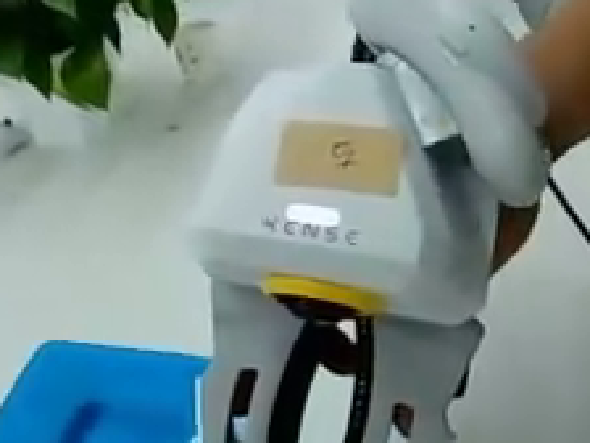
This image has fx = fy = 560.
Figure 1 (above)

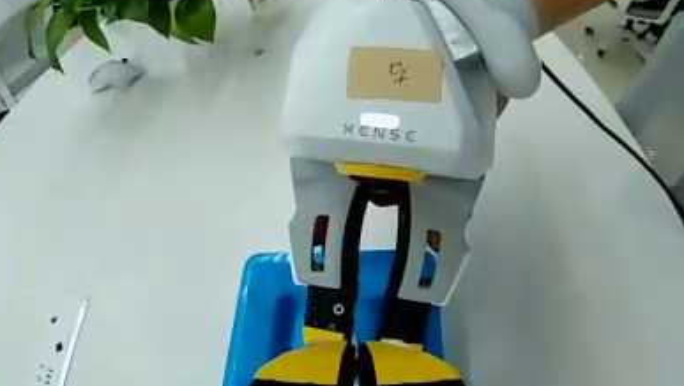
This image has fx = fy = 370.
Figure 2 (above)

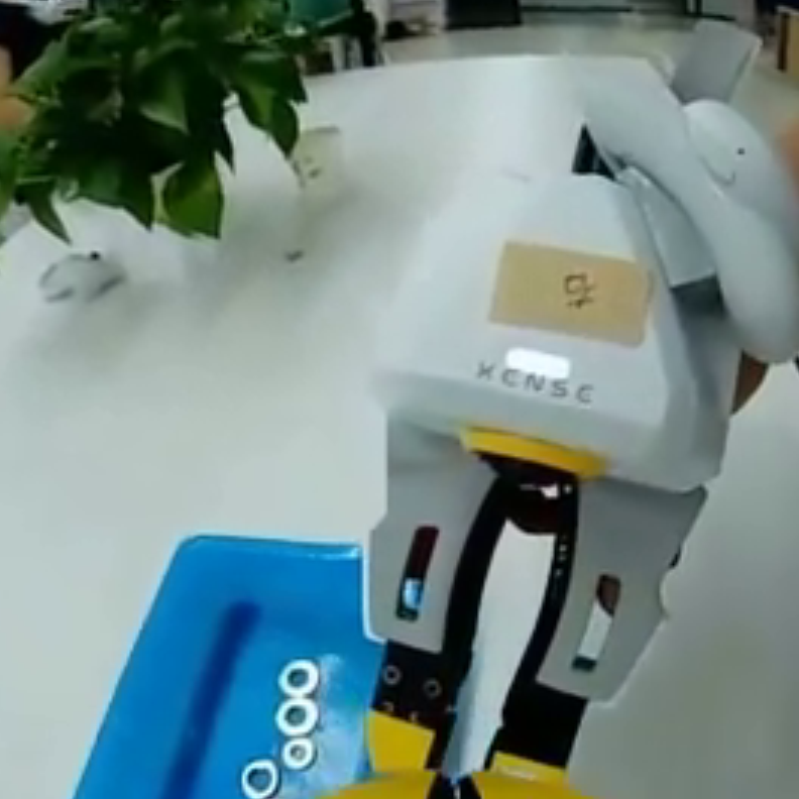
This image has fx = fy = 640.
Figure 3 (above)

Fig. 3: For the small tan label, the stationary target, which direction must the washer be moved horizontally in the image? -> right
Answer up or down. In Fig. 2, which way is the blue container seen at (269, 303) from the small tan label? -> down
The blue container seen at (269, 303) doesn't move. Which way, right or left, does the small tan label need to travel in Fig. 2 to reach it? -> left
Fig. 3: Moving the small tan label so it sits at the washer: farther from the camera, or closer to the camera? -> farther
